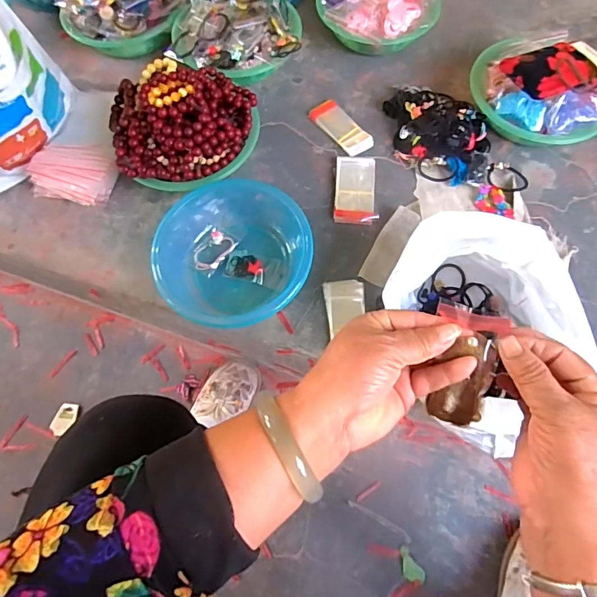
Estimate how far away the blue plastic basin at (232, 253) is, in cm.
66.1
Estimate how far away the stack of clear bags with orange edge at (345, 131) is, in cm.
79.2
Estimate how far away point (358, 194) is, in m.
0.726
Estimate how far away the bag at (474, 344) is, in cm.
31.2
